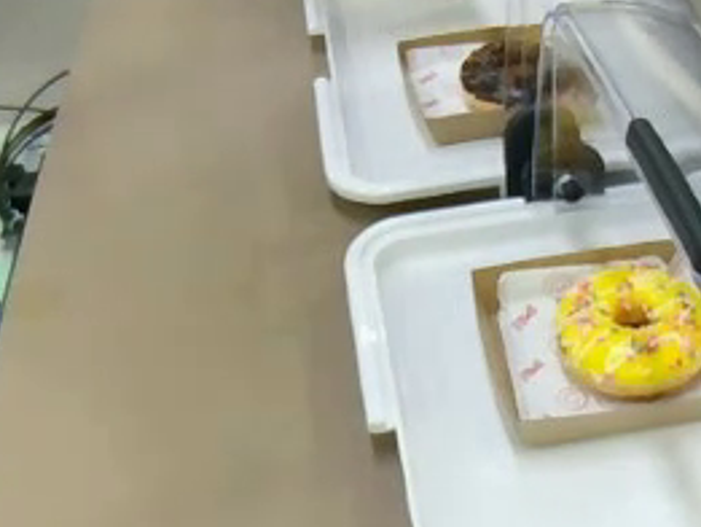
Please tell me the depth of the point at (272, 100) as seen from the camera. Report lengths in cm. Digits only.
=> 85.6
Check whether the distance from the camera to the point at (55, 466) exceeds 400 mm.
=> Yep.
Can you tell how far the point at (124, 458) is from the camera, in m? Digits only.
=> 0.569
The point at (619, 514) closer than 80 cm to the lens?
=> Yep.
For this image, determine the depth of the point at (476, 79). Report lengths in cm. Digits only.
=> 78.5
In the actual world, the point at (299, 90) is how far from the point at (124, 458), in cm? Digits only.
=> 40.7
